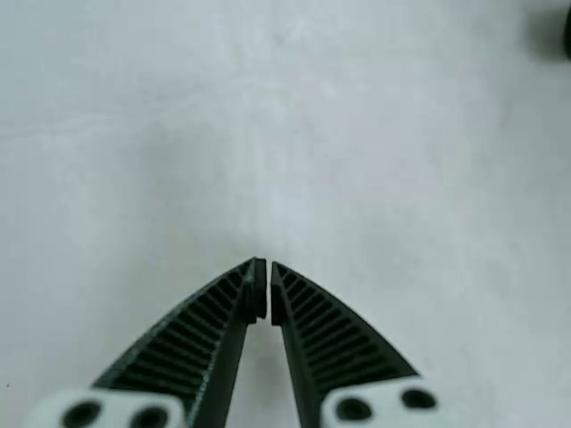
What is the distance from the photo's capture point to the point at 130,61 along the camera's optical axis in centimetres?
19.6

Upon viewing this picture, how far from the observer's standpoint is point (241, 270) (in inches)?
5.15

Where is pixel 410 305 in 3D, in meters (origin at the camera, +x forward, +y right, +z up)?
(0.136, 0.042, -0.031)

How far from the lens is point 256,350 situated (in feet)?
0.496

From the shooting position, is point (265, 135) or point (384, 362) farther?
point (265, 135)

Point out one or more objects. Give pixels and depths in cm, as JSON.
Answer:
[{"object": "bare white table", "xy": [268, 107], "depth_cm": 16.6}]

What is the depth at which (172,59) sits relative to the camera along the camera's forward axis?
0.616 feet

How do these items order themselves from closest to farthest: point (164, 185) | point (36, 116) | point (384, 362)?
1. point (384, 362)
2. point (164, 185)
3. point (36, 116)

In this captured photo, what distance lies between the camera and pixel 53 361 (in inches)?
7.18

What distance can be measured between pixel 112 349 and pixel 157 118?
104mm

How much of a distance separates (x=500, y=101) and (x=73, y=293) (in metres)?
0.191

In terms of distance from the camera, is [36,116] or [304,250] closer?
[304,250]

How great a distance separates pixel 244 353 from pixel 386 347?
0.251 ft

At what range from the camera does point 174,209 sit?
0.174 m

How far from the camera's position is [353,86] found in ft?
0.509

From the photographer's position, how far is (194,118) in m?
0.178

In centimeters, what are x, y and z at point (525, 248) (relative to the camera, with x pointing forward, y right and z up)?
(12.7, 7.6, -1.1)

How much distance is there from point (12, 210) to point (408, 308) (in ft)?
0.645
